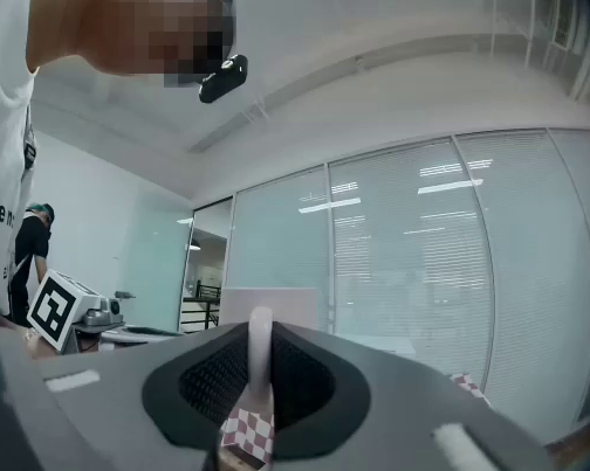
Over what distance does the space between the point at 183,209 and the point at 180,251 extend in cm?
72.8

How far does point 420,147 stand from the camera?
1.393 m

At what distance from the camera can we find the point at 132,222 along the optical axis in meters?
1.869

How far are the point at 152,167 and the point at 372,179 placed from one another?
3.173 m

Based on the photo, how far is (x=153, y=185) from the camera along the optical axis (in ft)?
7.140

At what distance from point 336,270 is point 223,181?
212.7 centimetres

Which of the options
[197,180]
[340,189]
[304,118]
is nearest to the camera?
[340,189]

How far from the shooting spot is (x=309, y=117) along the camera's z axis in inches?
81.14

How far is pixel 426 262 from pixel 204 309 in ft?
12.015

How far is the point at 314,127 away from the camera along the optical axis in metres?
1.981

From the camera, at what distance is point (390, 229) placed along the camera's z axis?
137.8 centimetres

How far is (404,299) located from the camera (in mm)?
1185

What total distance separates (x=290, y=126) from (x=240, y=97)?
33.78 inches

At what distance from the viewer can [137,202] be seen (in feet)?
6.362

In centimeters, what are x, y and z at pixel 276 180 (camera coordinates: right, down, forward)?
(-20.6, -65.7, 205.1)

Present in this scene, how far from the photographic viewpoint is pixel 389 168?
4.933 ft

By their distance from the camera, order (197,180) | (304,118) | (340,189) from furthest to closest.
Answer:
(197,180), (304,118), (340,189)

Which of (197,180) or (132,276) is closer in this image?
(132,276)

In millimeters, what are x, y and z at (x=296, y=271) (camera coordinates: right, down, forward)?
(20, 339, 1643)

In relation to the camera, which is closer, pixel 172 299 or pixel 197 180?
pixel 172 299

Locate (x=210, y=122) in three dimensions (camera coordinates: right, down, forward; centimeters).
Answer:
(-132.5, -188.3, 239.6)

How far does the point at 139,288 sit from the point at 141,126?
267.8 cm

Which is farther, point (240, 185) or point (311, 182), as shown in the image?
point (240, 185)
